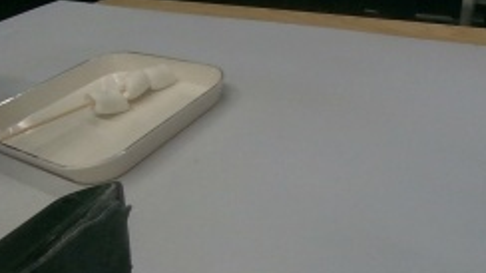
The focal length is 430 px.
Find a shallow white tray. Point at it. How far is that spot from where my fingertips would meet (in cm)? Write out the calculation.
Where the fingertips would meet: pixel (328, 200), depth ≈ 11.2 cm
Shallow white tray: pixel (88, 148), depth ≈ 30.5 cm
Ahead = object depth - fingertip depth = 30.5 - 11.2 = 19.3 cm
Right of the fingertips ≈ -15.4 cm
Down from the fingertips ≈ -2.5 cm
Total distance = √(ahead² + right² + down²) = √(19.3² + (-15.4)² + (-2.5)²) = 24.8 cm
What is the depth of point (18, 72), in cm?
43.6
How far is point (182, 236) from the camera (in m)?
0.231
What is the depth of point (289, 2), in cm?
164.9
